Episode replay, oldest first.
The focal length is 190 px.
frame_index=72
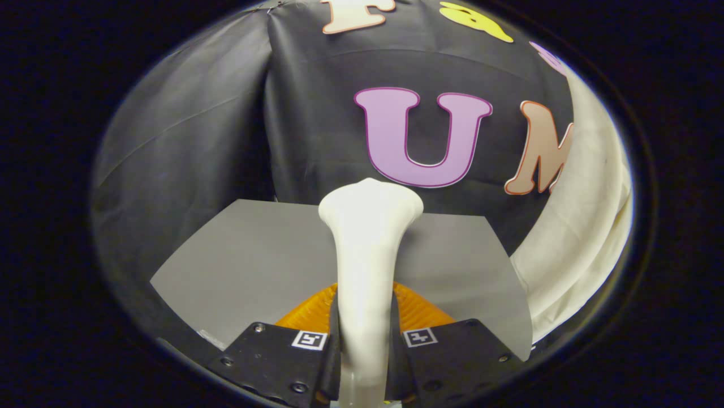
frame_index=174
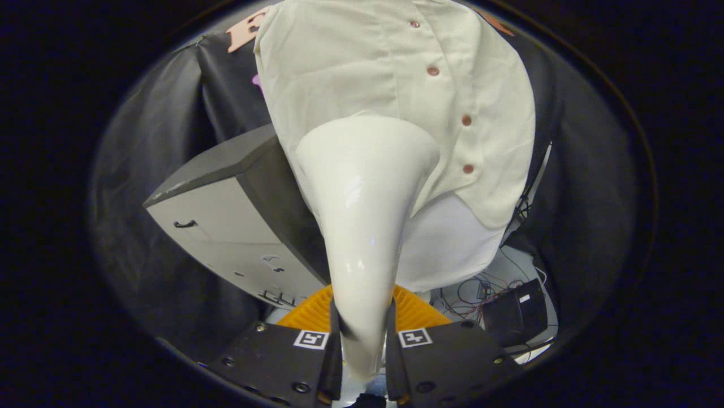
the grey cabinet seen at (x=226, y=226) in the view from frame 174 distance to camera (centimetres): 23.6
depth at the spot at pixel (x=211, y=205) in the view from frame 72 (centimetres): 33.2
